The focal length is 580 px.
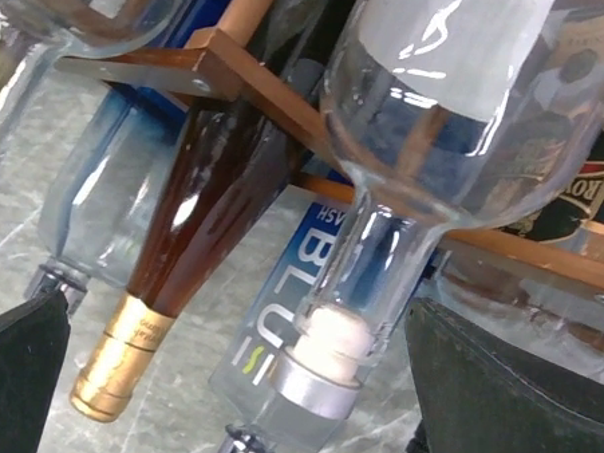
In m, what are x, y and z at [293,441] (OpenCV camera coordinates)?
(-0.005, 0.114, 0.307)

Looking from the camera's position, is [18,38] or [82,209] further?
[82,209]

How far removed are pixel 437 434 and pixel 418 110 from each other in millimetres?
103

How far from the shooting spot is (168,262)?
271 mm

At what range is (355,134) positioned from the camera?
0.199 meters

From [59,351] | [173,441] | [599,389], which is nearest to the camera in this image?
[599,389]

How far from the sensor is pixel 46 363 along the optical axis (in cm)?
12.9

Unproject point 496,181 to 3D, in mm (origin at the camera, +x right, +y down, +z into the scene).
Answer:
(61, -14, 191)

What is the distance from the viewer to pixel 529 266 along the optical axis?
20.7cm

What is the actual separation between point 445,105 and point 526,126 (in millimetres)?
26

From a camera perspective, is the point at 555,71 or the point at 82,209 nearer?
the point at 555,71

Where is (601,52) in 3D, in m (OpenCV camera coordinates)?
(0.091, -0.053, 0.185)

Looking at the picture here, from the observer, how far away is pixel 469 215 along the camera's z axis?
0.197 meters

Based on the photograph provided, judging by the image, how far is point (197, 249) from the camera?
27.3 centimetres

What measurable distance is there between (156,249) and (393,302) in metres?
0.124

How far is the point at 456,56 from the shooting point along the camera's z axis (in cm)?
18.3

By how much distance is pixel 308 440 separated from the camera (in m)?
0.310

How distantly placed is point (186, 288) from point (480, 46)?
16.8 cm

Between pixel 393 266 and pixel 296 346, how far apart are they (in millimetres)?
44

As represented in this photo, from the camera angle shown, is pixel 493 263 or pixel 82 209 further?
pixel 82 209

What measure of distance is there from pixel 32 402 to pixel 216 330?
301 mm

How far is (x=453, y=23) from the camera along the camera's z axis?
0.600ft

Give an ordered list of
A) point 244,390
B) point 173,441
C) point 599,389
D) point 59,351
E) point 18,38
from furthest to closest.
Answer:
point 173,441 → point 244,390 → point 18,38 → point 59,351 → point 599,389
